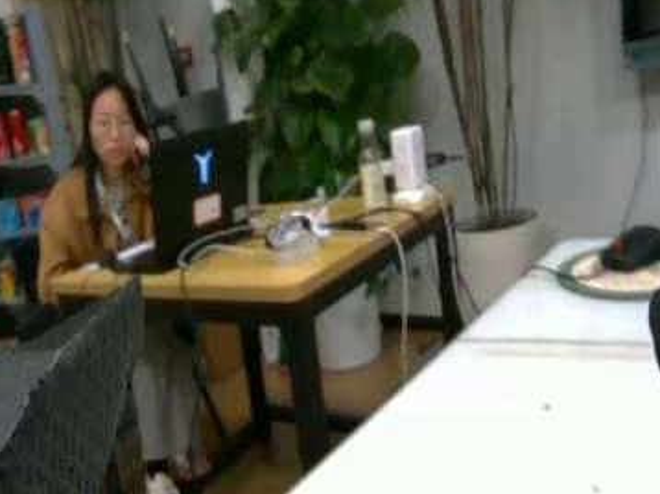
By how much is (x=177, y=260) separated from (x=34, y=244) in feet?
3.974

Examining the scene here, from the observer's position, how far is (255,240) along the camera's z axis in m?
1.678

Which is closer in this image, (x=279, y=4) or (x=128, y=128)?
(x=128, y=128)

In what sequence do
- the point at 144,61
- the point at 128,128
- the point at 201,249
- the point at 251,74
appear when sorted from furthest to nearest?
the point at 144,61 > the point at 251,74 > the point at 128,128 > the point at 201,249

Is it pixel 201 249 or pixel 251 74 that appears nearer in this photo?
pixel 201 249

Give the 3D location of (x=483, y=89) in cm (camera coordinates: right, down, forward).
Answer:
(63.7, -48.7, 250.2)

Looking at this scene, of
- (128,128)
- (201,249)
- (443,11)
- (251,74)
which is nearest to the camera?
(201,249)

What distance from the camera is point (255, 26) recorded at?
2.709 metres

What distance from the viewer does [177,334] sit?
76.70 inches

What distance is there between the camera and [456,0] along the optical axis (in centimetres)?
255.3

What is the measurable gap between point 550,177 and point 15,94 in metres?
2.272

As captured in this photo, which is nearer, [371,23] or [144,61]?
[371,23]

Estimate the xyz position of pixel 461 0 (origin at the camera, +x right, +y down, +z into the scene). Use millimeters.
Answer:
(526, -734, 2424)

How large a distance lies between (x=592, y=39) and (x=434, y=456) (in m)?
2.281

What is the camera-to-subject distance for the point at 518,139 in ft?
8.878

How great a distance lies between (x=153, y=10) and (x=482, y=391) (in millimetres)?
3625

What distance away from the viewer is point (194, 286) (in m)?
1.392

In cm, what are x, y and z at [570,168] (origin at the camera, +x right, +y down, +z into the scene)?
(103.3, -25.1, 257.5)

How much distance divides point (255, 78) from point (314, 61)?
41.2 cm

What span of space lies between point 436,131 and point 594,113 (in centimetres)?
72.6

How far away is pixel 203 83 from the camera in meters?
3.706

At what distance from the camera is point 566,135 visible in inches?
100.98

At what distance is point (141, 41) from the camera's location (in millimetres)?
3725
